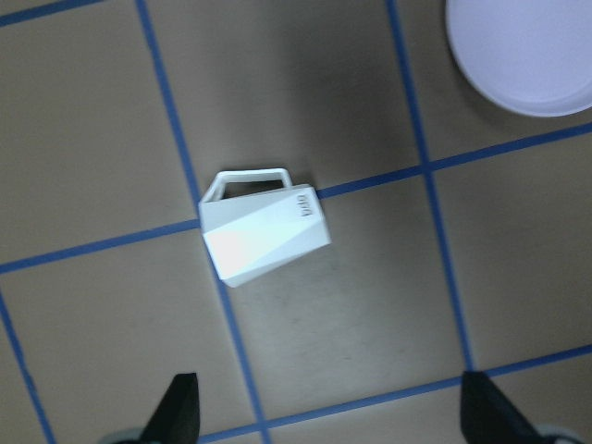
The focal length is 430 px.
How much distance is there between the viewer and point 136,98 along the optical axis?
0.430 meters

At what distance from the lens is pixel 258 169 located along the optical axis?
441 mm

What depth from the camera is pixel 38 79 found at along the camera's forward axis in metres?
0.426

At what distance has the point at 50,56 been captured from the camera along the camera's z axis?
423 mm

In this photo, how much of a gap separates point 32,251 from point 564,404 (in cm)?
61.2

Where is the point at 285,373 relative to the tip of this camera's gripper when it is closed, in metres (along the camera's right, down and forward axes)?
(-0.028, 0.110, 0.315)

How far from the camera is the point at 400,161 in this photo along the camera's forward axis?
0.443 m

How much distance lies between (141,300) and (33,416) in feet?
0.613

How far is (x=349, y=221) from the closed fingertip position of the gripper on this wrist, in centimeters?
29.9

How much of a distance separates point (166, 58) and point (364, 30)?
198 mm

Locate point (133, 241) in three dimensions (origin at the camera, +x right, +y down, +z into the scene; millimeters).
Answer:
(-175, 22, 451)

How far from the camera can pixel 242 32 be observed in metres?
0.422

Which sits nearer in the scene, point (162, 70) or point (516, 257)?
point (162, 70)

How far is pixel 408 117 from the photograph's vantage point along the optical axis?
0.436 metres

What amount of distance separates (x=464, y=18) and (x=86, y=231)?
436mm

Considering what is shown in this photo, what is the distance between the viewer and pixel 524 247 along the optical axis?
0.458 m

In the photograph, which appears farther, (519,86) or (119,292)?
(119,292)

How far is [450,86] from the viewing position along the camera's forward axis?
0.432m

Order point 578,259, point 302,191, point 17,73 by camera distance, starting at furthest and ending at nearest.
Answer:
point 578,259 → point 17,73 → point 302,191

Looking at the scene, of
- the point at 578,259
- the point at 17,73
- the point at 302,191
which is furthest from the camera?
the point at 578,259

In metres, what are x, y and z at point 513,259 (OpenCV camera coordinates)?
(0.230, 0.041, 0.460)

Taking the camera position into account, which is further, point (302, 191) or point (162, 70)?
point (162, 70)

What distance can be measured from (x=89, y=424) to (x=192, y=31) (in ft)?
1.442

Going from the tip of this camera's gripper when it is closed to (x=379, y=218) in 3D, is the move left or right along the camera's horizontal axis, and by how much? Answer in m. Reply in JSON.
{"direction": "right", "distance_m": 0.072}

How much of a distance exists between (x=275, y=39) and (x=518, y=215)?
311mm

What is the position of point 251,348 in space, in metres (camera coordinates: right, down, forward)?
(-0.054, 0.140, 0.471)

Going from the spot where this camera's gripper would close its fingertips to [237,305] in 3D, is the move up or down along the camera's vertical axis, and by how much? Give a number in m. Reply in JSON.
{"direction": "down", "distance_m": 0.033}
